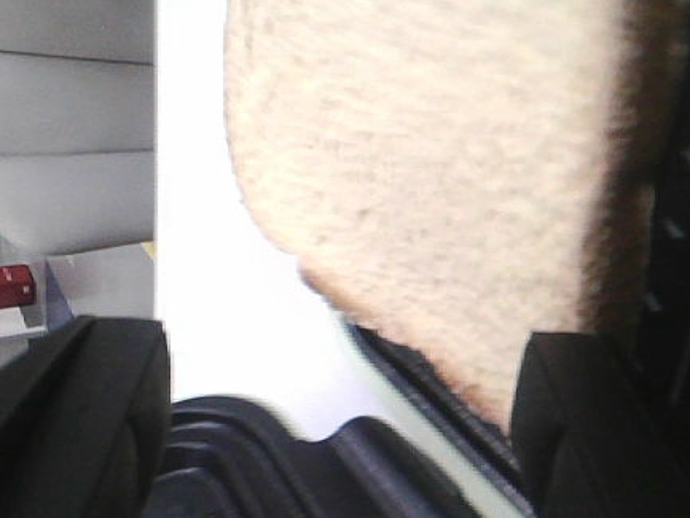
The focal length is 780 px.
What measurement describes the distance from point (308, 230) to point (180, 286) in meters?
0.36

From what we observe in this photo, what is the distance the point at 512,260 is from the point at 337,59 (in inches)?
2.45

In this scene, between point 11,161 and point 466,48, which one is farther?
point 11,161

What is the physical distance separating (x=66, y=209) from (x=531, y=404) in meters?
1.01

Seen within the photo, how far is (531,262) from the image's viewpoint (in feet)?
0.45

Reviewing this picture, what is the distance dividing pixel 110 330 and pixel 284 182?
3.70 inches

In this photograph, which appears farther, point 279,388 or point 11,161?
point 11,161

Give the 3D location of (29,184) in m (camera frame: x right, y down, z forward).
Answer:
(-0.416, -0.099, 1.032)

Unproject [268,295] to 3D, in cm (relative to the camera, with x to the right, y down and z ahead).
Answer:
(-4.0, 1.9, 41.2)

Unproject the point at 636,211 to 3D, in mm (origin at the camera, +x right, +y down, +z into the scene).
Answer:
(49, -8, 130)

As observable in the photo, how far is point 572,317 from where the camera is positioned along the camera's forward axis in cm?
13.3

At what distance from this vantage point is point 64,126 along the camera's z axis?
1059 millimetres

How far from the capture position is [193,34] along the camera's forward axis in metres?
0.47

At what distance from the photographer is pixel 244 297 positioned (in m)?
0.44

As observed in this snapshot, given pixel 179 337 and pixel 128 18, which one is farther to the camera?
pixel 128 18

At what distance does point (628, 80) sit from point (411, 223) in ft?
0.18

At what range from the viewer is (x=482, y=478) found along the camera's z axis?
177mm

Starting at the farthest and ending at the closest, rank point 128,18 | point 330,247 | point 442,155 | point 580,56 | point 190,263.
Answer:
point 128,18 → point 190,263 → point 330,247 → point 442,155 → point 580,56

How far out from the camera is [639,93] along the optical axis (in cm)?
11.9

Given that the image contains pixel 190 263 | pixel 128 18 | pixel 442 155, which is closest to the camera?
pixel 442 155

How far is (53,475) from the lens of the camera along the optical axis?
0.271 feet

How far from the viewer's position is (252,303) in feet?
1.42

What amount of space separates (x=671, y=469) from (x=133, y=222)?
1.04 meters
